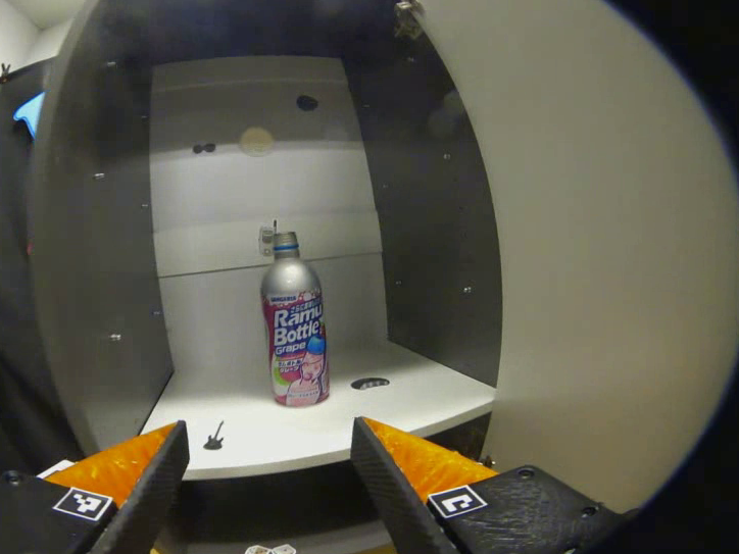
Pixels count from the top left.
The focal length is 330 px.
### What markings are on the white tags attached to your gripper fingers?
They have black, blocky square patterns like printed fiducial markers.

### what's the gap in depth from the dark-walled open cabinet at column 96, row 269 to the grape soda bottle at column 295, row 326
Roughly is fine.
11 centimeters

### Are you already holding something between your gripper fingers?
No, they're empty

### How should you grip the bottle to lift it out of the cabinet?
Around its body, keeping it upright

